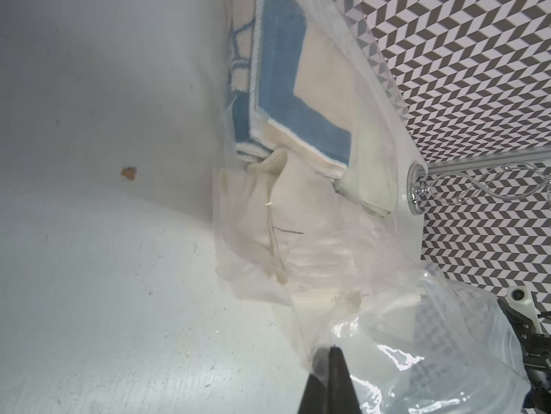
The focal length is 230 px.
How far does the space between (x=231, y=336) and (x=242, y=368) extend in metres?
0.045

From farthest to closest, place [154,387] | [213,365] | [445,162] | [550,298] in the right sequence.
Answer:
[445,162] → [550,298] → [213,365] → [154,387]

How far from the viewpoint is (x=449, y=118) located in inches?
22.78

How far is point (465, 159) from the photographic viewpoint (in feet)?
2.287

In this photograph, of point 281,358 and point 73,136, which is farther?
point 281,358

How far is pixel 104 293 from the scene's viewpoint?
20.3 centimetres

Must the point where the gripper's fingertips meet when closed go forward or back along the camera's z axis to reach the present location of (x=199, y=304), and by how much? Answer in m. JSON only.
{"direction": "forward", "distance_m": 0.159}

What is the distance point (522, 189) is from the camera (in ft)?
1.981

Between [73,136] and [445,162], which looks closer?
[73,136]

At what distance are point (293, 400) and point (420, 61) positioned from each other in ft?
2.114

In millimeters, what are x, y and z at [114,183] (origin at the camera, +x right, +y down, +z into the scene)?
(-129, -18, 210)

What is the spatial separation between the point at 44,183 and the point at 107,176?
3.4 centimetres

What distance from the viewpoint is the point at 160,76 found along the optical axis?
235mm

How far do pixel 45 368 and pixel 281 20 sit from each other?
32.9 cm

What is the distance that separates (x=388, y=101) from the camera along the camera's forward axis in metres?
0.556

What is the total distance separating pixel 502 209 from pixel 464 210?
0.323ft

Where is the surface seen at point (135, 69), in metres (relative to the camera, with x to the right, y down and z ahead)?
(-0.118, -0.111, 0.223)

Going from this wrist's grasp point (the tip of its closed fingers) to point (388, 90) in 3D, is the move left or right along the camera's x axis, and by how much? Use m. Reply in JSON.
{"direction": "right", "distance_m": 0.267}

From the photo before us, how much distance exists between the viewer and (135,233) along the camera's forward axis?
21.8cm

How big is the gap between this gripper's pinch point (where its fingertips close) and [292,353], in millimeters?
290

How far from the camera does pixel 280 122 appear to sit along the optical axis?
0.774 ft

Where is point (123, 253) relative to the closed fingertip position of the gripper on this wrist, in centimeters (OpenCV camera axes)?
(-13.8, -1.6, 11.9)

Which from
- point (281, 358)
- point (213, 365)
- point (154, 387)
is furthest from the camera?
point (281, 358)

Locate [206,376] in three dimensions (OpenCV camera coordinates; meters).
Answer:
(-0.071, 0.169, 0.254)

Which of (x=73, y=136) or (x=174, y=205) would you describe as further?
(x=174, y=205)

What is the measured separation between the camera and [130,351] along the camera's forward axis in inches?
8.36

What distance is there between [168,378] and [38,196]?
0.176 meters
